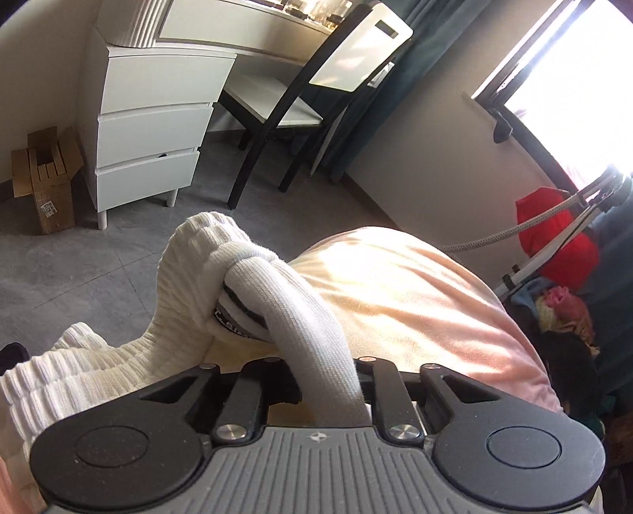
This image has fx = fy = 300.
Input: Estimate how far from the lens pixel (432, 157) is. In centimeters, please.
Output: 131.3 cm.
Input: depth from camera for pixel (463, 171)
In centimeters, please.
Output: 124.1 cm.
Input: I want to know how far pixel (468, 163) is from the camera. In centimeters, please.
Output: 121.2 cm.
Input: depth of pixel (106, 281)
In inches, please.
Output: 28.8 in.
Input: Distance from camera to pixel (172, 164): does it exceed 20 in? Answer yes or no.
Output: Yes.
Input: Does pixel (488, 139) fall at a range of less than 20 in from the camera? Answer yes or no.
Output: No.
